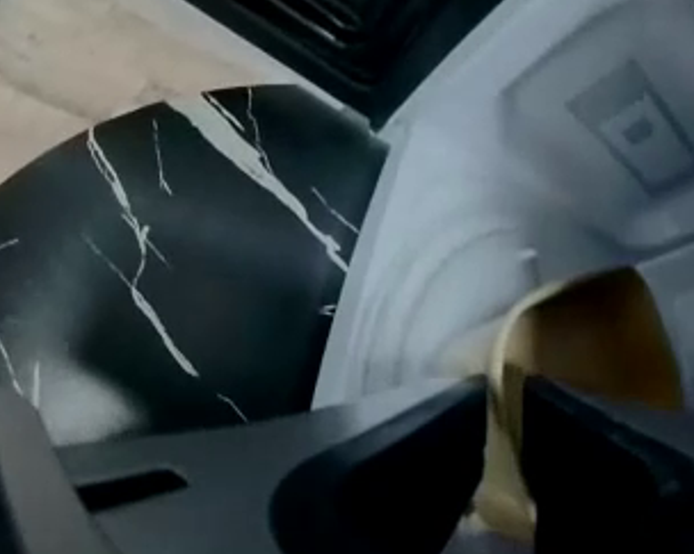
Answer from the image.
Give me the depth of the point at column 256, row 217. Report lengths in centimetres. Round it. 20 cm
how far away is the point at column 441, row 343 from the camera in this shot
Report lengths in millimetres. 158 mm
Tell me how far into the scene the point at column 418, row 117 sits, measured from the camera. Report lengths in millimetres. 193 mm
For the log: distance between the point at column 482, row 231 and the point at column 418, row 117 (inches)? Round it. 3 in
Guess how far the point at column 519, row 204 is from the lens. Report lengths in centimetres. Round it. 20 cm
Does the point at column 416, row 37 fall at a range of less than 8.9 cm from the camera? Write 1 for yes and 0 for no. 0
